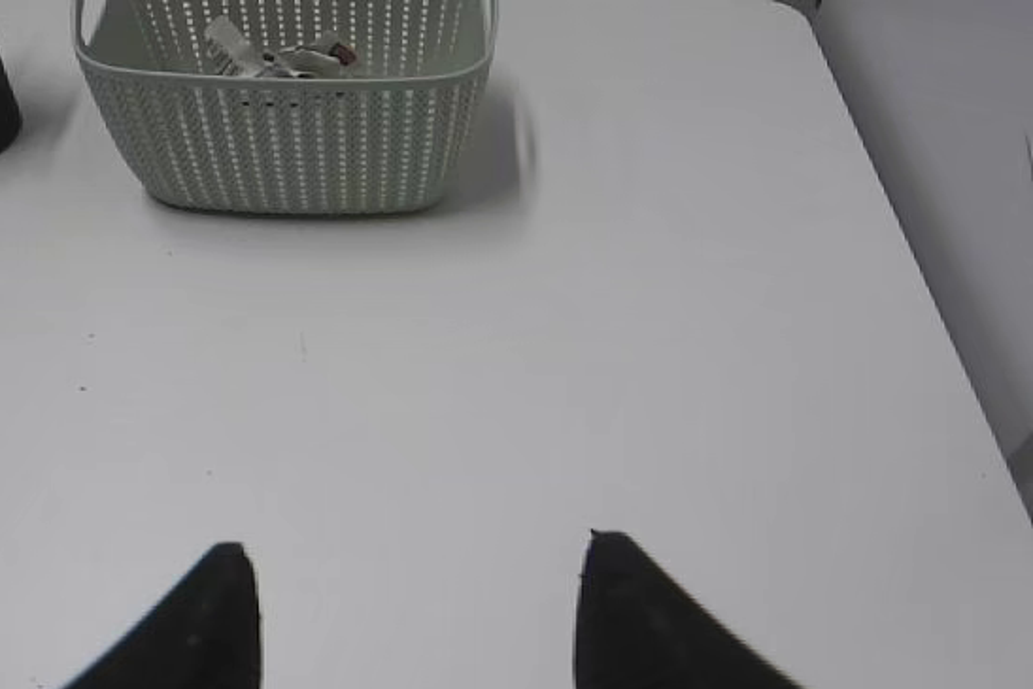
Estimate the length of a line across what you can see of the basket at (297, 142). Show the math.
Actual size ≈ 18.4 cm
Opposite edges: (99, 108), (476, 108)
Apparent size = 476 − 99 = 377 px
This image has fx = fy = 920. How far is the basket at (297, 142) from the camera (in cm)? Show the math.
Depth = focal length × actual size ÷ apparent size = 920 × 18.4 ÷ 377 = 44.9 cm
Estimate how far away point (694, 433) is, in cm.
41.7
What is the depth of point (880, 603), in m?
0.368
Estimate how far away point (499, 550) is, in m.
0.378
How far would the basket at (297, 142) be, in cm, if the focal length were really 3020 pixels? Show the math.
Depth = focal length × actual size ÷ apparent size = 3020 × 18.4 ÷ 377 = 147.4 cm
